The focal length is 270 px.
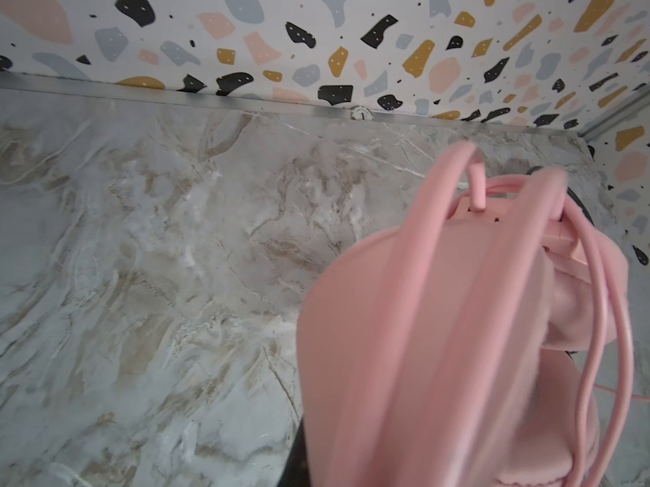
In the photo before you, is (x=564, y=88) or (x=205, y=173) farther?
(x=564, y=88)

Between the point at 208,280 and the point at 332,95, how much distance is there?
1.054ft

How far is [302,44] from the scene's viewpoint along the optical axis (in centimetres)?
35.6

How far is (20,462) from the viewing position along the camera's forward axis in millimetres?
216

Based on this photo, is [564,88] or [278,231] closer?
[278,231]

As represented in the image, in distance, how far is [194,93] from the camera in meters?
0.39

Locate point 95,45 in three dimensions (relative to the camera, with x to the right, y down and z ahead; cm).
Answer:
(-24.7, -19.9, 31.6)

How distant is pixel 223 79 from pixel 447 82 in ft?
1.15

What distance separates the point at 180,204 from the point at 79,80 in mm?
187

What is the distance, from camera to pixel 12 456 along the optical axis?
0.709ft

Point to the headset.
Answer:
(437, 337)

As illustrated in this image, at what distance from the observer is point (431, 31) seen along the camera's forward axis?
0.37 metres

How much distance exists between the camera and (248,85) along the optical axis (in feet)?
1.29

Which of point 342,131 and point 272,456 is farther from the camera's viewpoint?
point 342,131

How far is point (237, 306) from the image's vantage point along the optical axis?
29.7 cm

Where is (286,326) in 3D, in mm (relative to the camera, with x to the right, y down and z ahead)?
(-42, 88, 305)

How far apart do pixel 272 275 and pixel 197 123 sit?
201 mm

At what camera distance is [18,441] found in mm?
220
